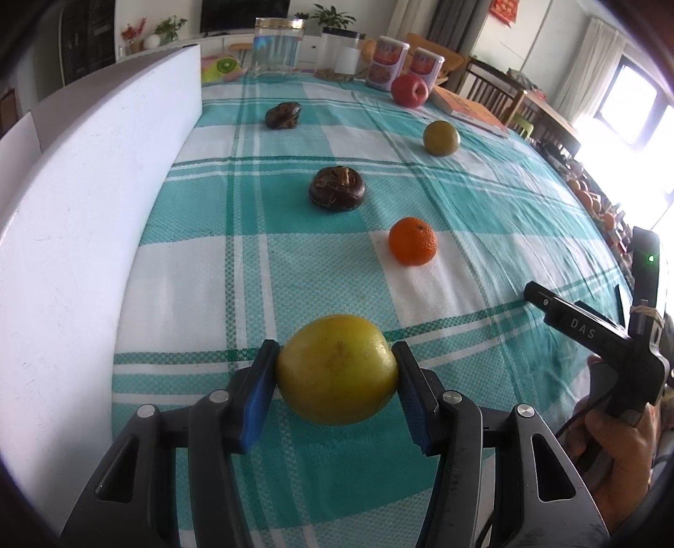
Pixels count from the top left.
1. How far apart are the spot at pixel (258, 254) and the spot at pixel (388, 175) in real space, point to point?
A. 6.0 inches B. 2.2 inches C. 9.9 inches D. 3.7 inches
A
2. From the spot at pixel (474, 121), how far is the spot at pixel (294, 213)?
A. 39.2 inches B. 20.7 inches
B
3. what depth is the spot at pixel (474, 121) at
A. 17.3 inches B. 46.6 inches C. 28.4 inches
A
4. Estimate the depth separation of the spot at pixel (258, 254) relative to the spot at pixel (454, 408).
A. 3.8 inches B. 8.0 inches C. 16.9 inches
A
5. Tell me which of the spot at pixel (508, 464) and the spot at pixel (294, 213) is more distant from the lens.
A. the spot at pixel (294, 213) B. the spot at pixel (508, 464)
A
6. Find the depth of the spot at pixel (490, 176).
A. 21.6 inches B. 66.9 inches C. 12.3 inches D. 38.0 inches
C
